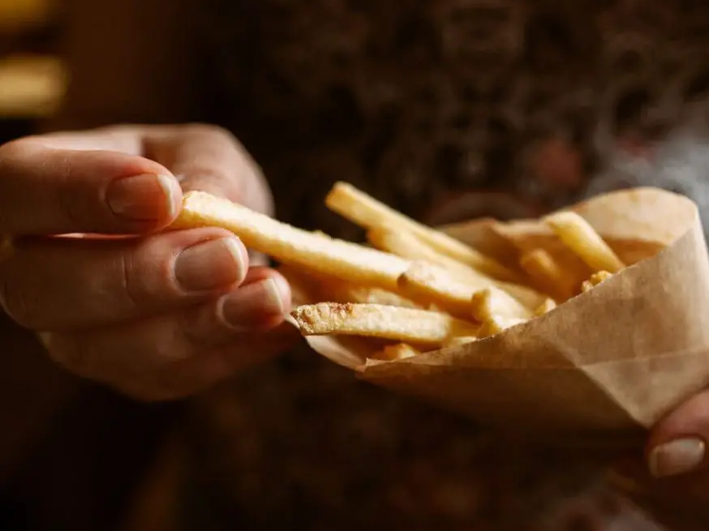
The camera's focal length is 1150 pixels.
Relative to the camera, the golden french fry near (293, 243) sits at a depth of 10.5in.
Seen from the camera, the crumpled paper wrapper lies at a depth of 10.5in.
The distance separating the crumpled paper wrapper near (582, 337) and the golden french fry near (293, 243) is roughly 2.8in.
